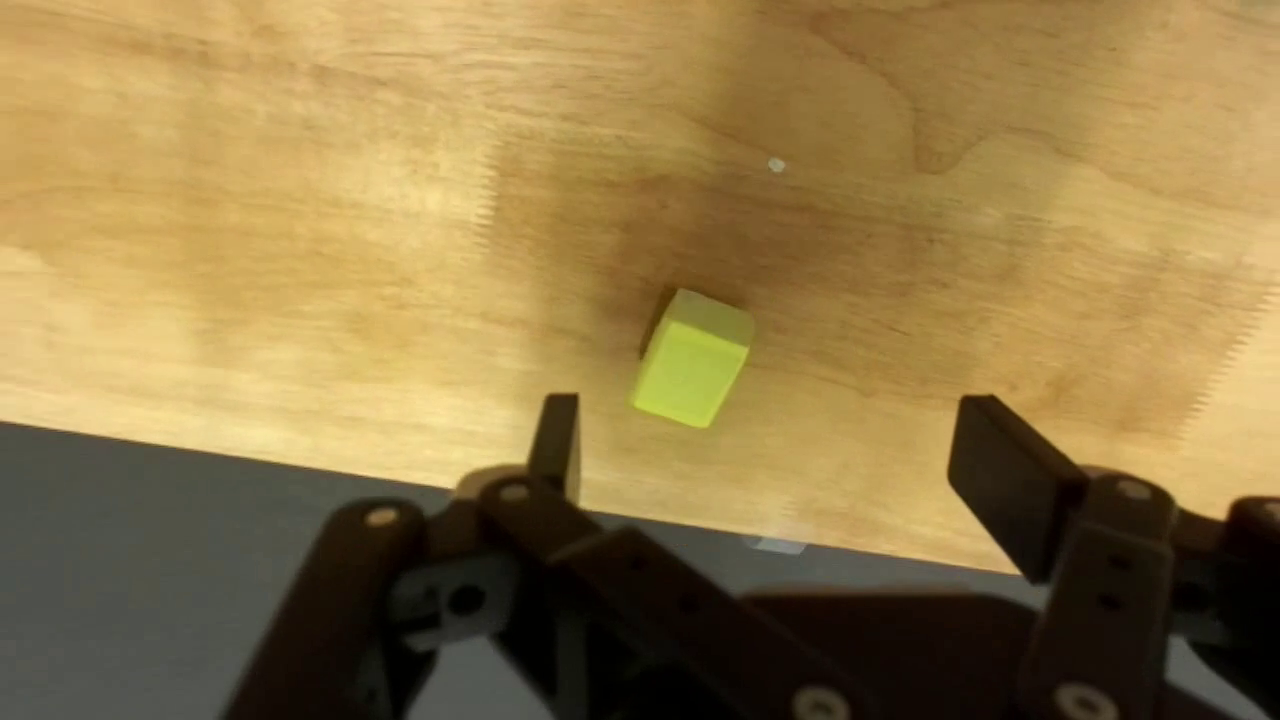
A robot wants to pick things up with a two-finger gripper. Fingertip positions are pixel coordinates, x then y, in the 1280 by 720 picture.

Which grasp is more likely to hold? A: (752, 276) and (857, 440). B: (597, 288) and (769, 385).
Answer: B

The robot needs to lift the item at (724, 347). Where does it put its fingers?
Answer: [[615, 319], [749, 367]]

